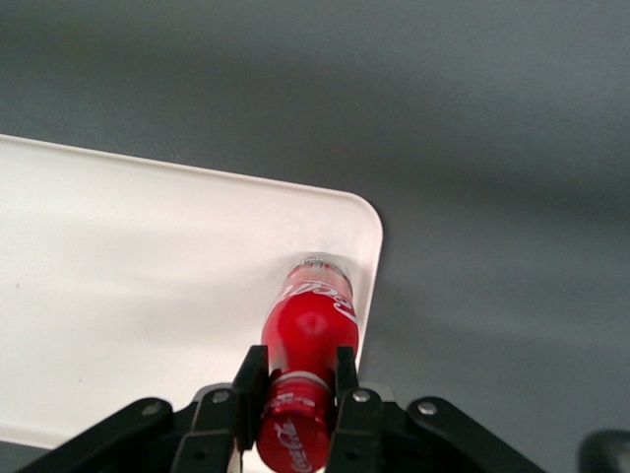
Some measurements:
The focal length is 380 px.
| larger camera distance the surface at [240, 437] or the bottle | The bottle. |
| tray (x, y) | [148, 285] |
